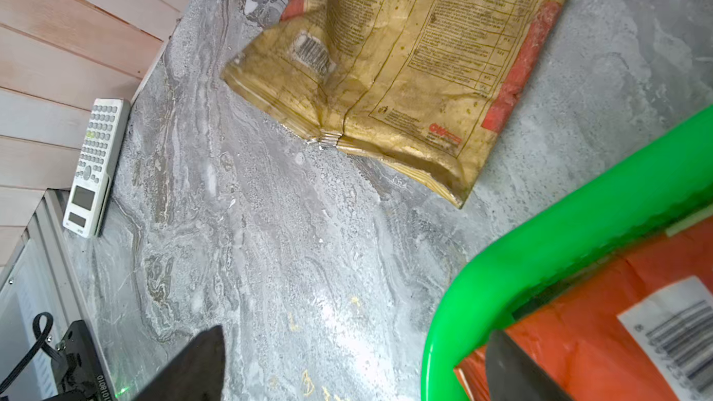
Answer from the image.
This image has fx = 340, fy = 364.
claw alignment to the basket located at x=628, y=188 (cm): 9.1 right and 2.6 up
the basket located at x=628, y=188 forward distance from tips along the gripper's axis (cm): 3.7
